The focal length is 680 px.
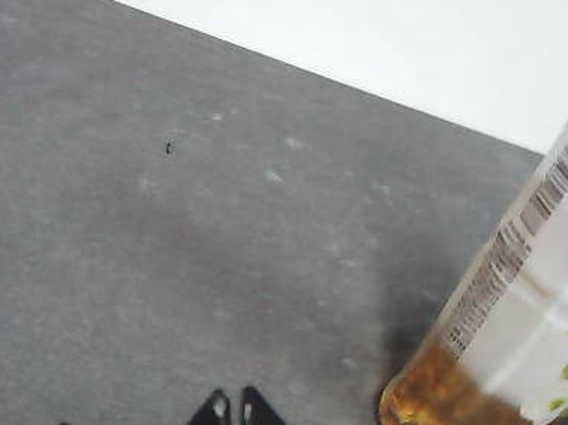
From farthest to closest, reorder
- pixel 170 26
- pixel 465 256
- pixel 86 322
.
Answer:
pixel 170 26 > pixel 465 256 > pixel 86 322

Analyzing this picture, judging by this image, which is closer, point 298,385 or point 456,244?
point 298,385

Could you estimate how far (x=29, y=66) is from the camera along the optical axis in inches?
18.81

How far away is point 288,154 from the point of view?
51.5 cm

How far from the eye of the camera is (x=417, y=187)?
1.813 ft

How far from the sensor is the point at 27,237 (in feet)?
1.056

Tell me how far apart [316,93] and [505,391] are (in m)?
0.444

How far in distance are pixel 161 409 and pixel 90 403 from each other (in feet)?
0.092

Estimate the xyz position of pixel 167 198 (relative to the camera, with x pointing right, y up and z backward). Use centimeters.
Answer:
(-6.9, 0.8, -39.9)

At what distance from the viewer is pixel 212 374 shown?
292mm

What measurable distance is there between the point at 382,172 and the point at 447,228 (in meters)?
0.075

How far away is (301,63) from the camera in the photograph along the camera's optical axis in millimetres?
699

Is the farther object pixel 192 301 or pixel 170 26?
pixel 170 26

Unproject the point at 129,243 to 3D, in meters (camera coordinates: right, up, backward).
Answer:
(-0.080, -0.016, -0.349)

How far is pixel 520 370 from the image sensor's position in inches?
10.01

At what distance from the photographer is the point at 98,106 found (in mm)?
465

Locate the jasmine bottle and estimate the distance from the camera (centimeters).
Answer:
(549, 289), 24.1 centimeters

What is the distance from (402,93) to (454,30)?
0.250 feet
